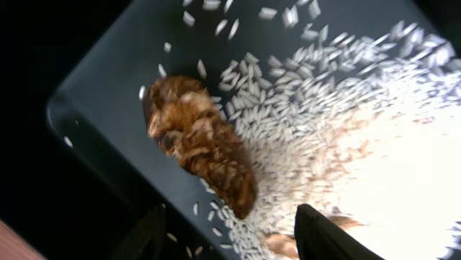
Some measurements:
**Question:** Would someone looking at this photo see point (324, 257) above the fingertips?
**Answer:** Nope

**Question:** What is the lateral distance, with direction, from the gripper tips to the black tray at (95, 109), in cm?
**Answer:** Left 6.8 cm

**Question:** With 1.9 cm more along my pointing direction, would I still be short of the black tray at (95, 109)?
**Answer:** Yep

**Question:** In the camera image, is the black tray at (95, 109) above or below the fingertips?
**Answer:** Above

